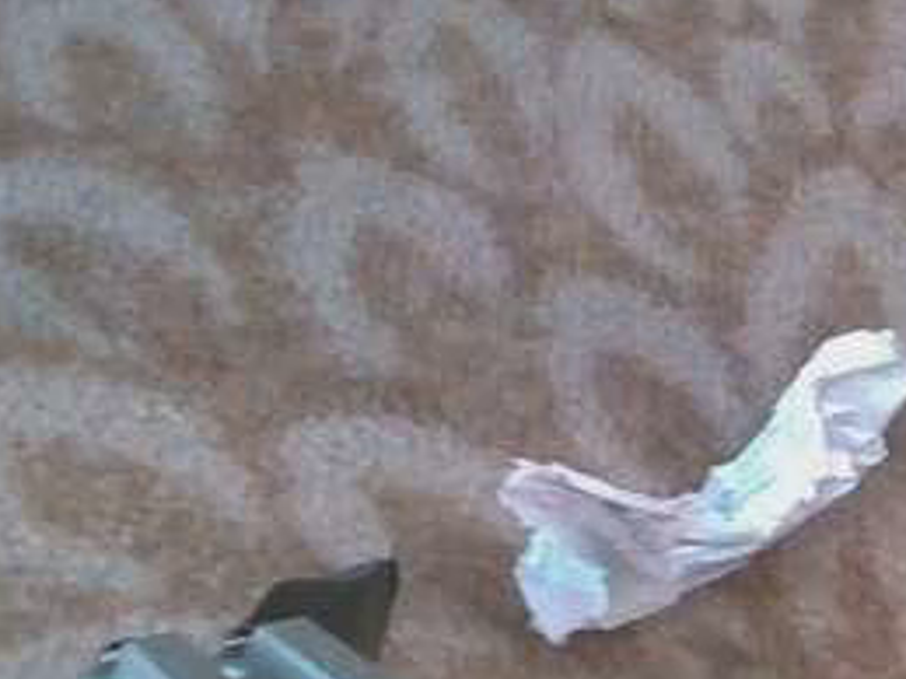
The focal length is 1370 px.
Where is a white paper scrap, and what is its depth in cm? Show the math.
Location: (610, 558)
Endpoints: (520, 562), (895, 415)
Apparent size = √((895 − 520)² + (562 − 415)²) = 403 px
Physical size ≈ 7.2 cm
Distance = focal length × physical size / apparent size = 1370 × 7.2 / 403 = 24.5 cm
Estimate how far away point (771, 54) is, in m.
0.319
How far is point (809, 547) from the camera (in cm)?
24.8
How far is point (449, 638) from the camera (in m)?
0.225
